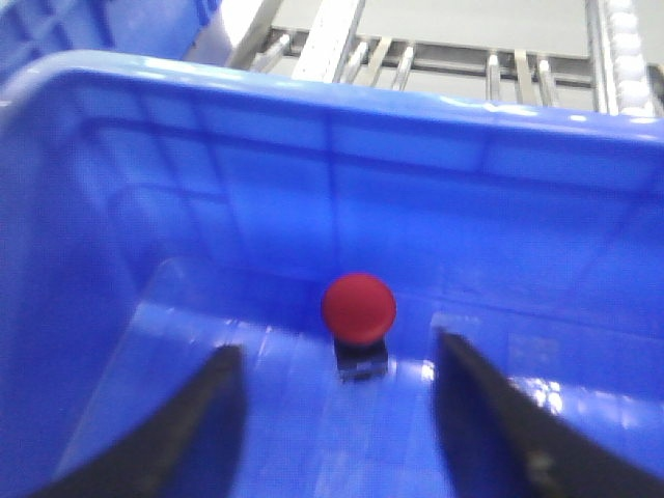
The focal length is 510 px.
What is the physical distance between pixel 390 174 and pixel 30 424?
0.212m

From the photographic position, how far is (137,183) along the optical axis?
28.4cm

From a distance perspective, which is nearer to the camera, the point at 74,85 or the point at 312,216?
the point at 74,85

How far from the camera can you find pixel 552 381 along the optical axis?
0.292 metres

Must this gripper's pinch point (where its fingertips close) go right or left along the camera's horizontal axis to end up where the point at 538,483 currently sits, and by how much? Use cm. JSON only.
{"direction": "right", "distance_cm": 2.4}

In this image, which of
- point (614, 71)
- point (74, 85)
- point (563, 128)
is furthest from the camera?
point (614, 71)

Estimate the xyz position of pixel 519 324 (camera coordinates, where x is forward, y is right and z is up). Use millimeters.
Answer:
(310, 111, -52)

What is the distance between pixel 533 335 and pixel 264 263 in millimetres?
171

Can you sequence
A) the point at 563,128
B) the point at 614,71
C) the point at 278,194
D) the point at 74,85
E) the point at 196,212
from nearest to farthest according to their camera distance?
the point at 563,128, the point at 74,85, the point at 278,194, the point at 196,212, the point at 614,71

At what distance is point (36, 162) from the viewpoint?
22.7cm

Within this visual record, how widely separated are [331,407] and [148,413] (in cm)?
10.3

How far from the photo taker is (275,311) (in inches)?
12.71

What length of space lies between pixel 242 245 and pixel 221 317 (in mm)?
48

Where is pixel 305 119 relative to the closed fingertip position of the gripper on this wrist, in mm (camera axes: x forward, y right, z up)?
(103, -14, 83)

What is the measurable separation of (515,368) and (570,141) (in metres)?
0.150

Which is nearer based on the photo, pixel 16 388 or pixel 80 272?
pixel 16 388

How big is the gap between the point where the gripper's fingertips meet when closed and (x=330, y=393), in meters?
0.186

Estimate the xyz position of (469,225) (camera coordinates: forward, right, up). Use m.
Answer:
(0.252, 0.066, 0.006)

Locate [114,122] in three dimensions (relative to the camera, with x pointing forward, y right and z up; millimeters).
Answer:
(249, -108, 56)

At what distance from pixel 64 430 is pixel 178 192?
14.1 centimetres

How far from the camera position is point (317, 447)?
0.278 m

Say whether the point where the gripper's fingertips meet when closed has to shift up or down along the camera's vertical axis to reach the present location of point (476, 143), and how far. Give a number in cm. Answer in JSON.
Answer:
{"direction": "up", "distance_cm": 7.1}

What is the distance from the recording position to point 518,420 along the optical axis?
0.079 metres

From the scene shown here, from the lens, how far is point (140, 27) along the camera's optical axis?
38.6 cm

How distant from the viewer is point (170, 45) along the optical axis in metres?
0.434

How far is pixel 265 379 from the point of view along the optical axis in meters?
0.300

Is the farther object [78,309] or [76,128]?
[78,309]
